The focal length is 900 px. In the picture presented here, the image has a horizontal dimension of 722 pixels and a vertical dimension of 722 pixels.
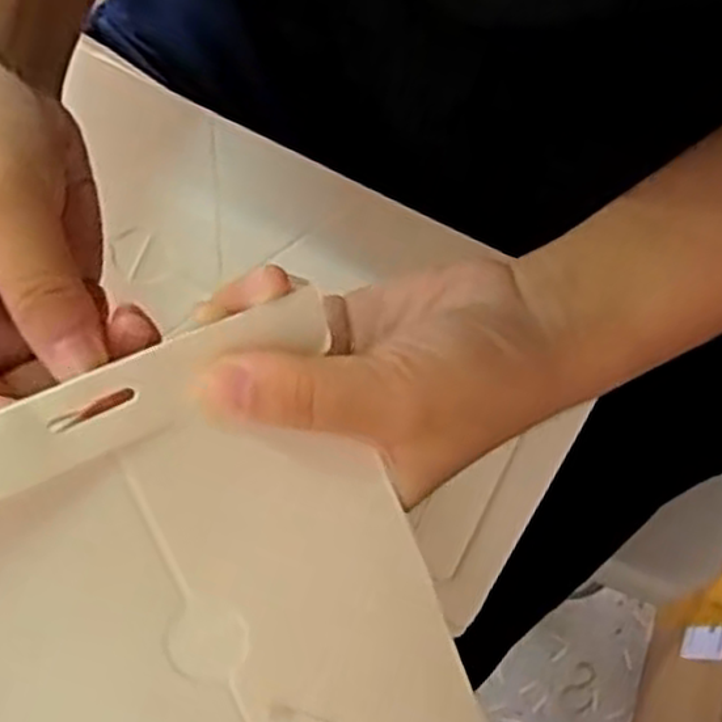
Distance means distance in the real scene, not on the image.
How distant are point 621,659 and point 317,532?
70.5 cm

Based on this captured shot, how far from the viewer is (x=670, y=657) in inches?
29.70

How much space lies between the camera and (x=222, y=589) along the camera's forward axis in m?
0.23

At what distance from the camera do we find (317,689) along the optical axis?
0.778ft

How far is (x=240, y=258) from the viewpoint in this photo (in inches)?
14.38

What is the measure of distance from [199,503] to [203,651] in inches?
1.55

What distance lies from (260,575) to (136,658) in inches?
1.48

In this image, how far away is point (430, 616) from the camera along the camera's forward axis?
248 mm

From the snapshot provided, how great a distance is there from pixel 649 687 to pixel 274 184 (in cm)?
63.2

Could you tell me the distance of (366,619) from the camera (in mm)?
241

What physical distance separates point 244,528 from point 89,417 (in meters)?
0.05

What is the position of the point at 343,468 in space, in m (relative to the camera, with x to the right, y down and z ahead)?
(-0.005, 0.030, 0.244)

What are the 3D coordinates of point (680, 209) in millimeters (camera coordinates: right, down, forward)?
(93, -43, 270)

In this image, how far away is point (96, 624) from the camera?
21.9 cm

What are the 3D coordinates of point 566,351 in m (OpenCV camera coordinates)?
(0.057, -0.001, 0.252)

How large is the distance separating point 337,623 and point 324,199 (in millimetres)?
185

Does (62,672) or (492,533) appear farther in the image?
(492,533)

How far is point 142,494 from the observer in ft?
0.73

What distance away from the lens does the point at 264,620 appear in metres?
0.23

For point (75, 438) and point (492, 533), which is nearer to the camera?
point (75, 438)
